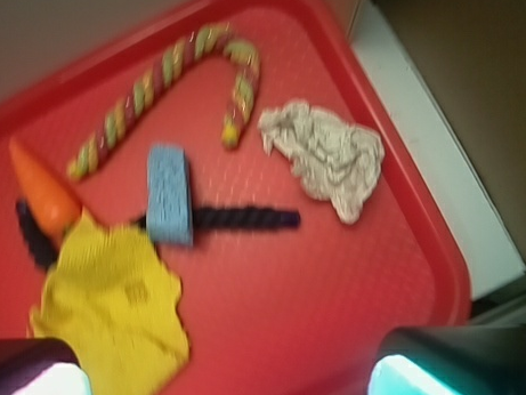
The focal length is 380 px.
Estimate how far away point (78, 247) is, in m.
0.251
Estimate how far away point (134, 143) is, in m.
0.284
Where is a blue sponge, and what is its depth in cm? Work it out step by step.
Pixel: (170, 207)
Opposite edges: (148, 195), (189, 195)
Size in pixels = 189 - 148 = 41 px
Actual size ≈ 2.7 cm
Depth = focal length × actual size / size in pixels = 380 × 2.7 / 41 = 25.0 cm
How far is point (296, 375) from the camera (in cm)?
25.7
